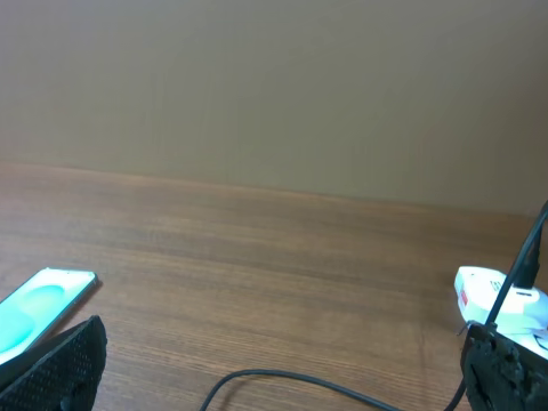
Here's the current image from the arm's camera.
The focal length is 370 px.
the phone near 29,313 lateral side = left
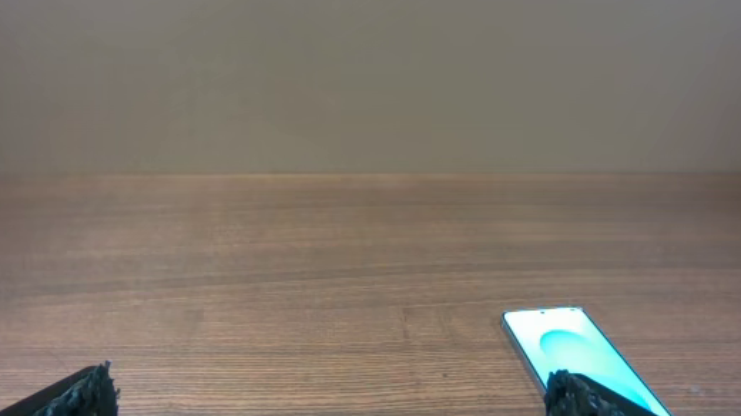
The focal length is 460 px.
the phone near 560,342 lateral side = right
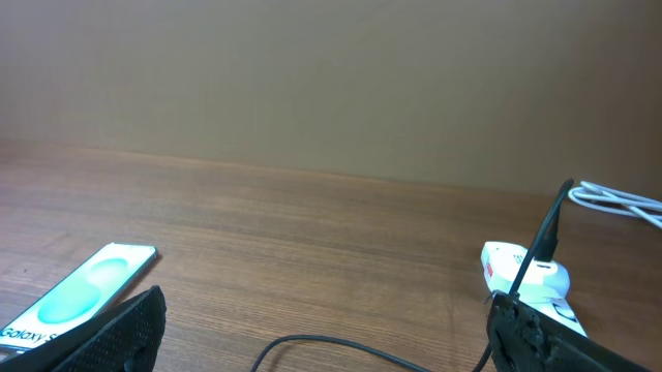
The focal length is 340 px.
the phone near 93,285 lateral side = left
